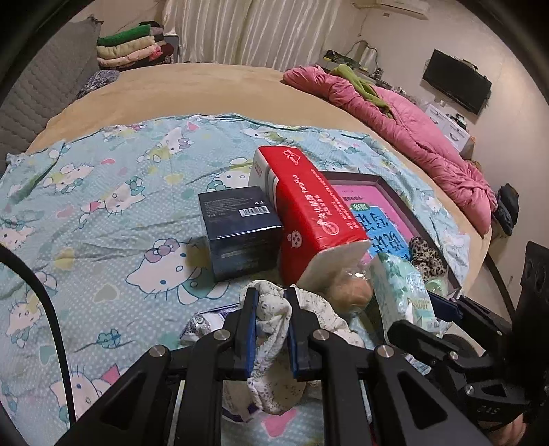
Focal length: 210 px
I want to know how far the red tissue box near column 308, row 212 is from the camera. 19.4 cm
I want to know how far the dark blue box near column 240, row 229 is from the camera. 19.2 cm
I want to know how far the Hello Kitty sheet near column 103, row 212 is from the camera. 22.4 cm
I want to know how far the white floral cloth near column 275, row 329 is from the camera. 9.1 cm
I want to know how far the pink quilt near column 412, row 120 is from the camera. 77.0 cm
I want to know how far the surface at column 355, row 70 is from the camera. 198.1 cm
